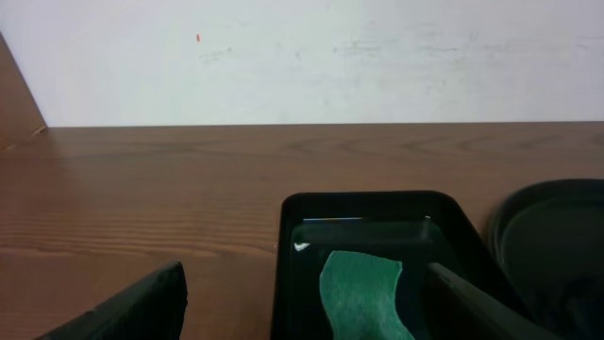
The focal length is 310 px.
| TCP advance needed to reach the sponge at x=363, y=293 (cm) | 11 |
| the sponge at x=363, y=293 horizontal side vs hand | right |
